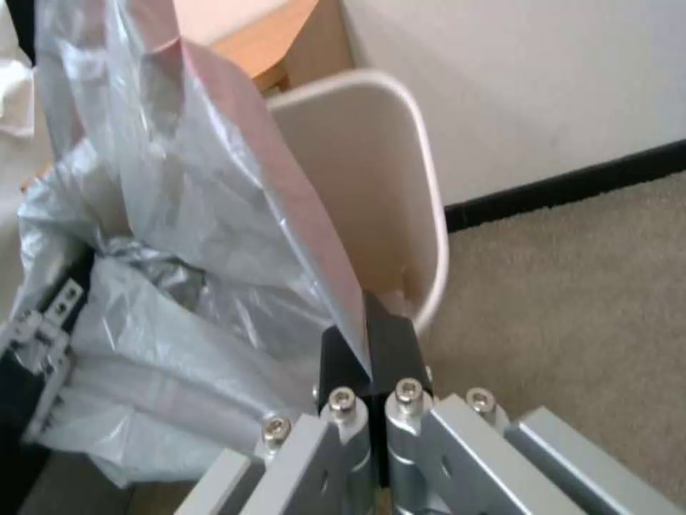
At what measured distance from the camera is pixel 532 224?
72.5 cm

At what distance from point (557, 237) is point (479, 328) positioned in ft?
0.737

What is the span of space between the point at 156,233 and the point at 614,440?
57.7 centimetres

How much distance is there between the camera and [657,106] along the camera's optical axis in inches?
24.07

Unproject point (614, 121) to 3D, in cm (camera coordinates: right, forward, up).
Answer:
(49.5, 63.3, 19.1)

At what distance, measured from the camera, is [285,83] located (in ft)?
1.124

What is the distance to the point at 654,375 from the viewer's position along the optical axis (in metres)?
0.495

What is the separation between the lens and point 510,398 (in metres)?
0.544

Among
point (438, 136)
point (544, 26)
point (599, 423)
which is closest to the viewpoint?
point (599, 423)

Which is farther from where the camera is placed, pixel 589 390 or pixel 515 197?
pixel 515 197

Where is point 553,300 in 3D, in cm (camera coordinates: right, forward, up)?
(37.0, 61.3, -5.3)

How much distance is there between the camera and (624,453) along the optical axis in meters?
0.455

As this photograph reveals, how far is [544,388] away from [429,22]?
1.595ft

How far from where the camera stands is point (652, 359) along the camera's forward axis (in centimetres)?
50.6

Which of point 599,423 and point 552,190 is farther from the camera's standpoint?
point 552,190

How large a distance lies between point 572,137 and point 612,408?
0.376 m

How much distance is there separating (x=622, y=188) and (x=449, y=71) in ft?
1.308

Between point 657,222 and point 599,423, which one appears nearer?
point 599,423

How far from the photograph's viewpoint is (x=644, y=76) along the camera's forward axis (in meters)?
0.591

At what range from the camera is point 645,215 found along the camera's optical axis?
2.121 ft

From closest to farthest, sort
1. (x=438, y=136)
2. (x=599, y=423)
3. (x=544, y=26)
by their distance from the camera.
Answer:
1. (x=599, y=423)
2. (x=544, y=26)
3. (x=438, y=136)

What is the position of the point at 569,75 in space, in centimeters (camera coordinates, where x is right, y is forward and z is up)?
(39.5, 60.6, 24.3)

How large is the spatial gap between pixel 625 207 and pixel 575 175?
9.9 centimetres
